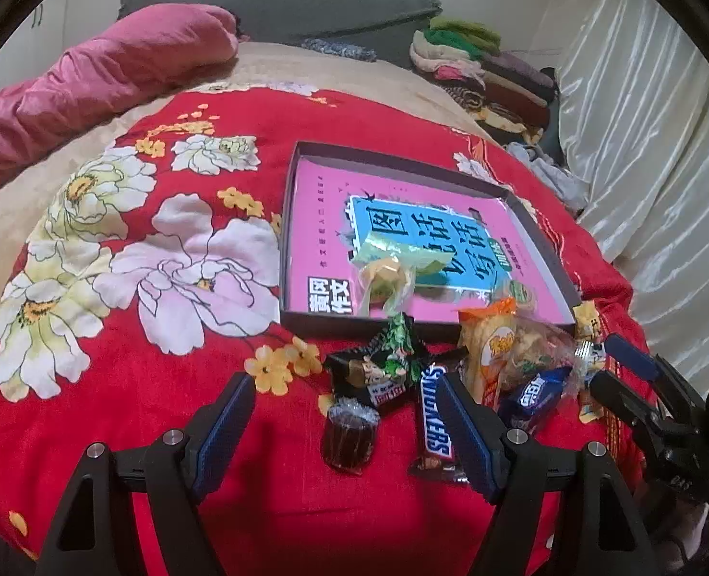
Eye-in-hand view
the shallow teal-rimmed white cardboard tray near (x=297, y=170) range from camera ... No shallow teal-rimmed white cardboard tray in view.
distance the tray near (x=542, y=243) to the spot at pixel (x=539, y=264) ... 0.029 m.
